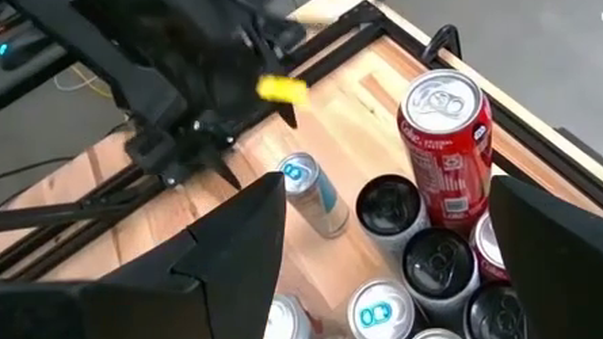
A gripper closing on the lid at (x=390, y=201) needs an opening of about 5.4 centimetres.
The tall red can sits 28.7 centimetres from the camera.
